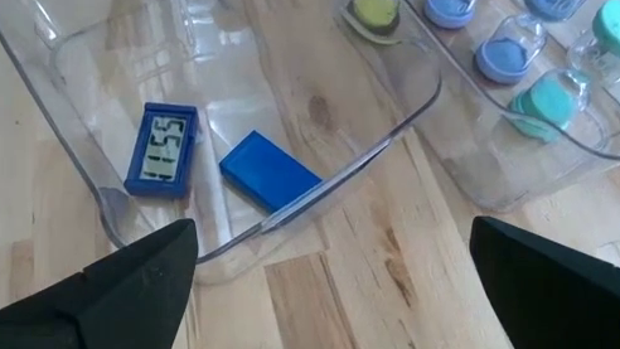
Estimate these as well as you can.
farther from camera: point (493, 266) than point (38, 42)?
No

need distance point (369, 248) to point (493, 266)
I need it in centimeters.
They're about 16.9 centimeters apart.

Are the camera and point (43, 9) separated by more than 20 centimeters?
Yes

Next, the distance between point (38, 42) and point (43, 9). I need it in centimeters.
Around 3.5 centimeters, point to point.

Looking at this photo, what's the depth of point (405, 81)? I need it in centimeters.
32.7 centimeters from the camera.

